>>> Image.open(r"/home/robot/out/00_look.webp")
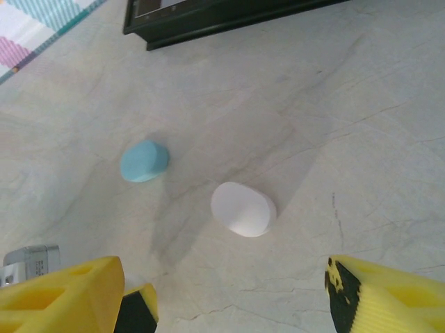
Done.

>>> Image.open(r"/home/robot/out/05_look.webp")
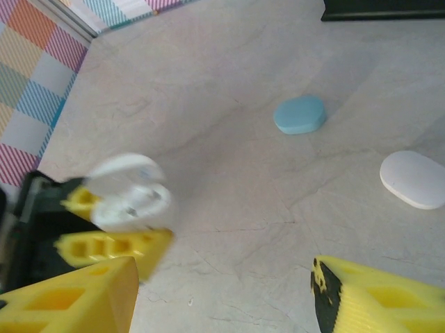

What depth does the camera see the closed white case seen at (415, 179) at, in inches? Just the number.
9.5
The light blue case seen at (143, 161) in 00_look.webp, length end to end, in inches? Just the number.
2.5
